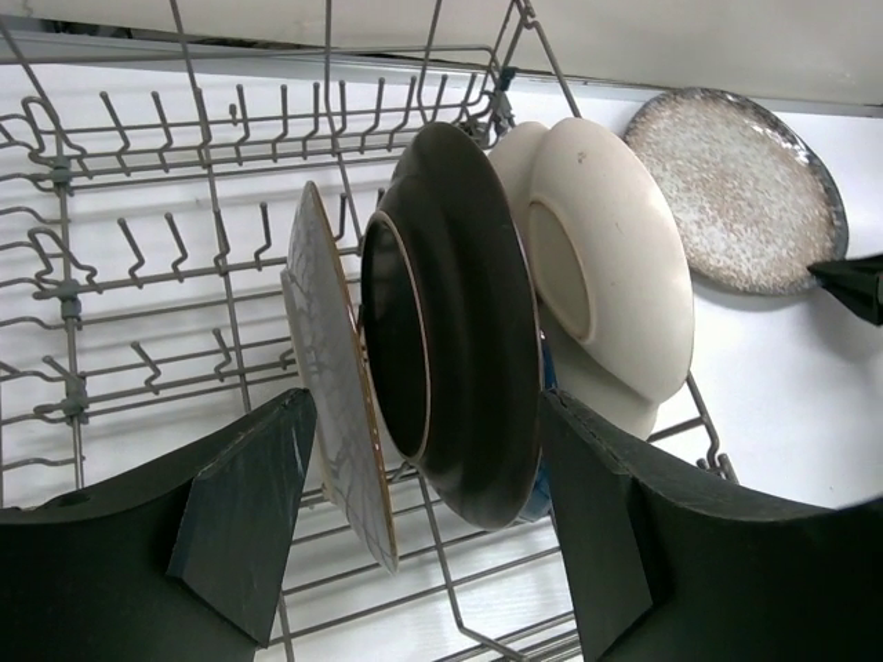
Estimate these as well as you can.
Input: Would a 4 inches advance of the TCP along its approach vector fall short of the rack at [138, 248]? (Y/N)
Output: Y
Input: How much more must the gripper move forward for its fingers to be level with the dark blue dish at [462, 359]? Answer in a sentence.
Output: For the fingertips to be even with the dark blue dish at [462, 359], the arm must advance 2.1 inches.
Input: Give the horizontal offset in the image from the fingertips to the rack at [138, 248]. Answer in a sentence.
Output: The left/right displacement of the rack at [138, 248] relative to the tool tip is 9.2 inches left.
Input: Determine whether the dark blue dish at [462, 359] is positioned to the right of the gripper in the frame. (Y/N)
Output: Y
